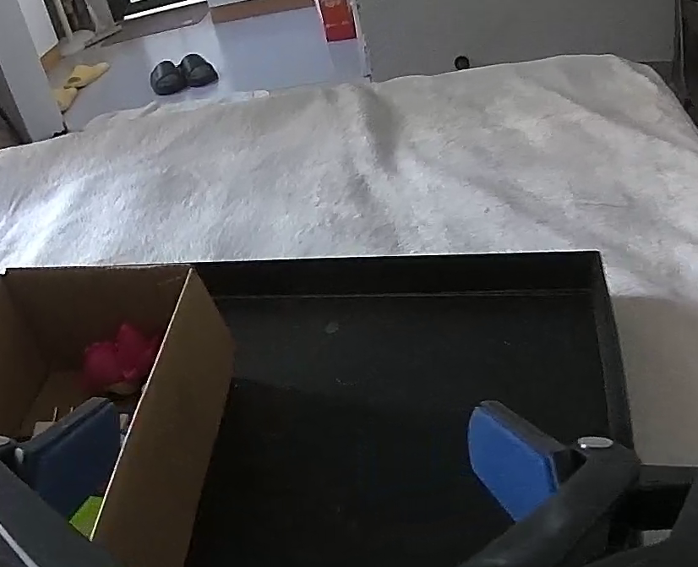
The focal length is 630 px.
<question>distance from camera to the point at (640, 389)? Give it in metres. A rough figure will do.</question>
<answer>0.35m</answer>
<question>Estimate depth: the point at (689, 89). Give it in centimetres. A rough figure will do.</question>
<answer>69cm</answer>
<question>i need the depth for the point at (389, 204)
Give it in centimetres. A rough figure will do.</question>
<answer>55cm</answer>
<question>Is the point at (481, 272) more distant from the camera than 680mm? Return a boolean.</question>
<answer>false</answer>
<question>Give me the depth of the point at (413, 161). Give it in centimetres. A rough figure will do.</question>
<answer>59cm</answer>
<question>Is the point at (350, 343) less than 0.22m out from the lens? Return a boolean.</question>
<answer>false</answer>
